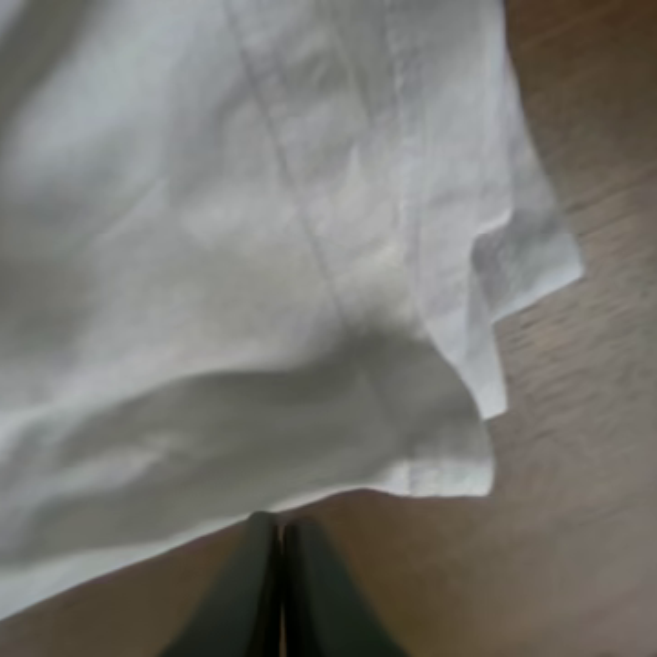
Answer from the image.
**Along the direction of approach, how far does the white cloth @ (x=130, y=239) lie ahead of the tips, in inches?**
2.9in.

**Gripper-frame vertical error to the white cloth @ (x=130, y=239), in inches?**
Up: 1.1in.

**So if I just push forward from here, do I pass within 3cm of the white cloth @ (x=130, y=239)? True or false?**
False.

